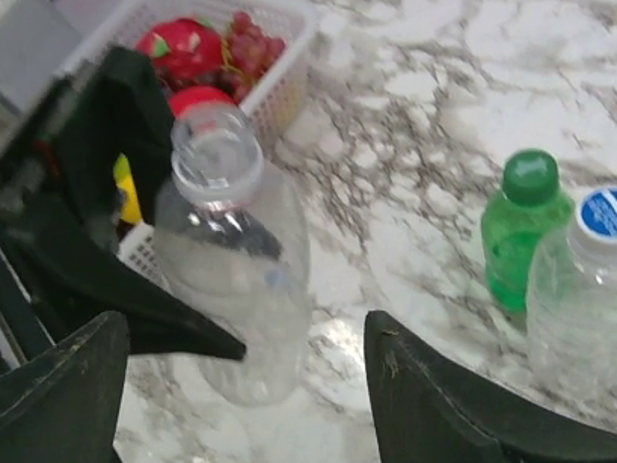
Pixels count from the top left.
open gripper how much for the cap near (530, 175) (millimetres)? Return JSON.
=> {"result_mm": 29}
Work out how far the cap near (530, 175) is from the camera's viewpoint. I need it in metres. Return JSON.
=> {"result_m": 0.338}
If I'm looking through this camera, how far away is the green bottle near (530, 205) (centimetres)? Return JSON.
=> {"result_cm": 34.9}
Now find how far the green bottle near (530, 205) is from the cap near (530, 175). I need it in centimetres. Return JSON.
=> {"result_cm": 2.1}
